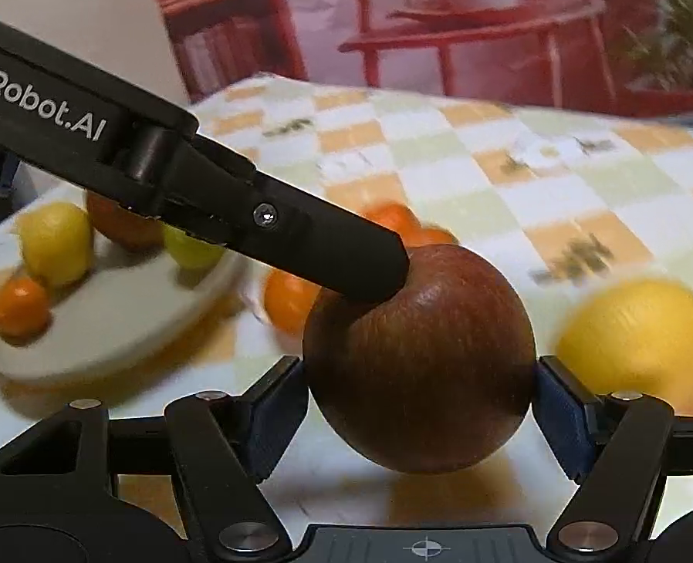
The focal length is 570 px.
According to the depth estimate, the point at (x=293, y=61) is 90.5 centimetres from the camera.
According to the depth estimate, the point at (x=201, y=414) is 9.5 centimetres from the camera.
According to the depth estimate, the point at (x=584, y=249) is 29.1 centimetres from the camera.
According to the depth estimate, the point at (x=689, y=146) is 34.8 centimetres from the camera.
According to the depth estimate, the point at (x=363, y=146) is 46.3 centimetres from the camera.
